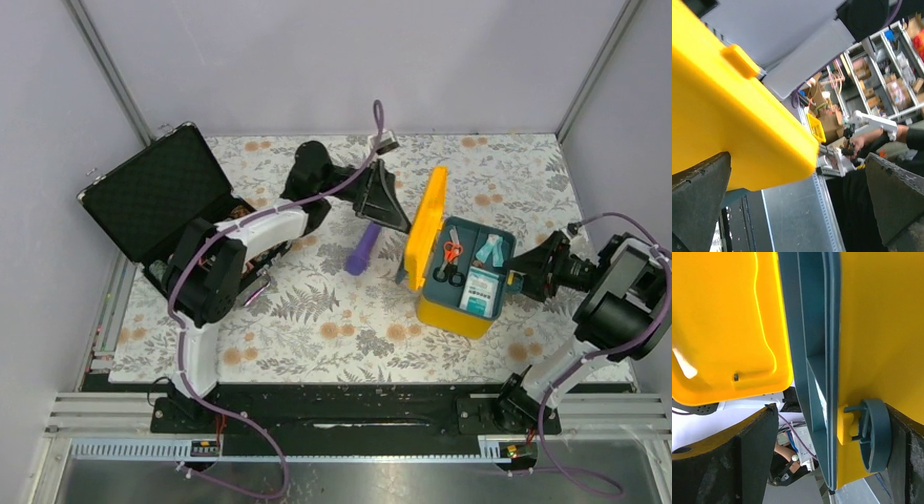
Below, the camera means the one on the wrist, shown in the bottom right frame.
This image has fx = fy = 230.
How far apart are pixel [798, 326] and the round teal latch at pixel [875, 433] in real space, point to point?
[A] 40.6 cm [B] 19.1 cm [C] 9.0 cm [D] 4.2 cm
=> [B] 19.1 cm
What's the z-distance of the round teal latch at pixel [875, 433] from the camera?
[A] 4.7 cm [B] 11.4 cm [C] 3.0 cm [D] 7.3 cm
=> [B] 11.4 cm
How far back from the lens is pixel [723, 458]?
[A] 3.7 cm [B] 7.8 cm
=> [B] 7.8 cm
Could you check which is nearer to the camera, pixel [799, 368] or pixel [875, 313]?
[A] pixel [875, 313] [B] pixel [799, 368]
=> [A] pixel [875, 313]
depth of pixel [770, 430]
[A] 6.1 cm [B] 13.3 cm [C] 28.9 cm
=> [B] 13.3 cm
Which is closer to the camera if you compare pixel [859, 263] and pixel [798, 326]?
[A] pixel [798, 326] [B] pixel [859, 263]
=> [B] pixel [859, 263]
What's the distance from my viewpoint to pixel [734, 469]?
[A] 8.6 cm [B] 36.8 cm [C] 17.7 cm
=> [A] 8.6 cm
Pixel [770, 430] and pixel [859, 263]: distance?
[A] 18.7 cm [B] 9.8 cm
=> [B] 9.8 cm
